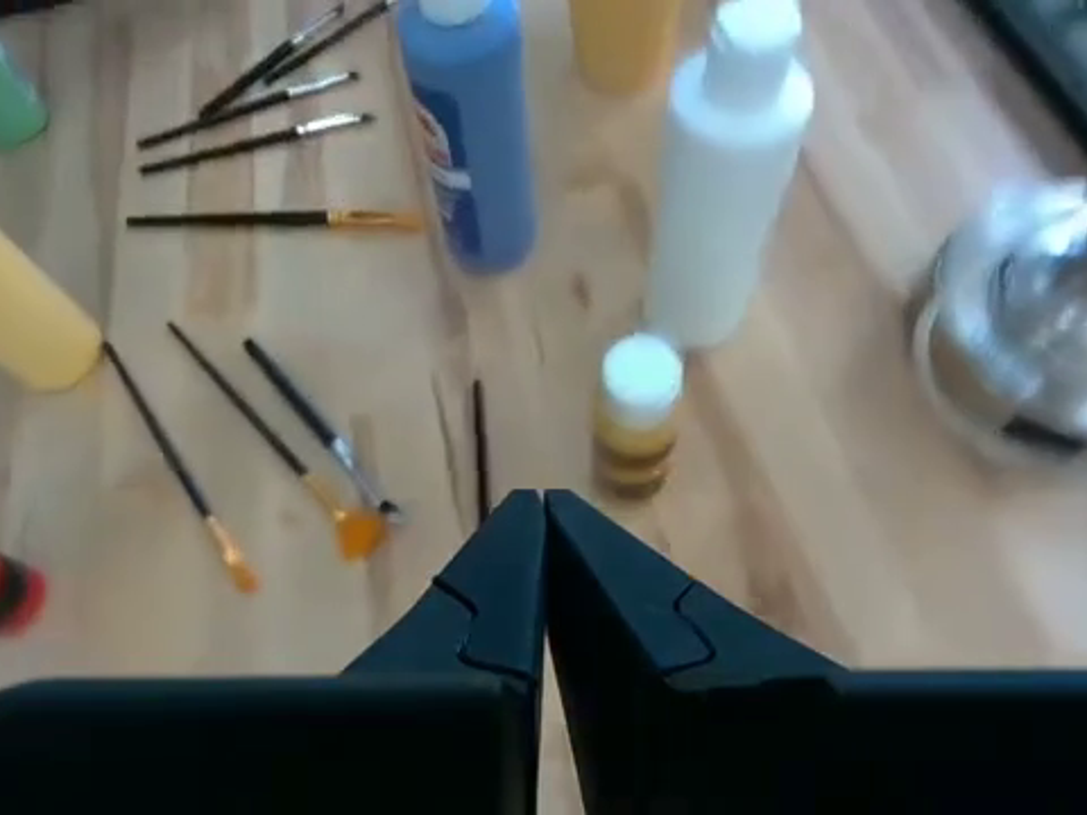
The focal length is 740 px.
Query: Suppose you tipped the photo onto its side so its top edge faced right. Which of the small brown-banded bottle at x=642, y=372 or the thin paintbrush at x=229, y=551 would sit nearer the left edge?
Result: the thin paintbrush
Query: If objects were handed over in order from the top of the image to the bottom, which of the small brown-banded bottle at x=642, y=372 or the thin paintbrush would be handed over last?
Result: the thin paintbrush
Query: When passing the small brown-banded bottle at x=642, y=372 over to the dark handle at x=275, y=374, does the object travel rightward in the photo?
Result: no
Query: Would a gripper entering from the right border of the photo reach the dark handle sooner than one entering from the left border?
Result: no
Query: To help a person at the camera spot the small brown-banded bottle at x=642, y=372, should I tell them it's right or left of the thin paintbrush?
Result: right
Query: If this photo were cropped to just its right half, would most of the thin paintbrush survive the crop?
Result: no
